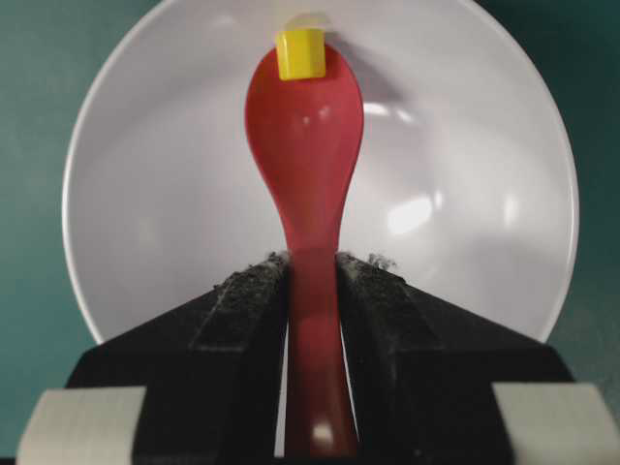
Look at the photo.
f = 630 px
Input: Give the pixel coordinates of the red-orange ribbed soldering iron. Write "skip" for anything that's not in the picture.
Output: skip
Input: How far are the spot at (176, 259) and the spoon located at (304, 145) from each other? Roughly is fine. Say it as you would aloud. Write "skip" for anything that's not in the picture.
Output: Eight centimetres.
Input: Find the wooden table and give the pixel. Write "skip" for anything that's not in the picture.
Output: skip
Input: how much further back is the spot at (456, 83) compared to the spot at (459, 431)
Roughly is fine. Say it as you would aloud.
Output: Eleven centimetres.
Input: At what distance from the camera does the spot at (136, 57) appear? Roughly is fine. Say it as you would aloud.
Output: Eighteen centimetres.
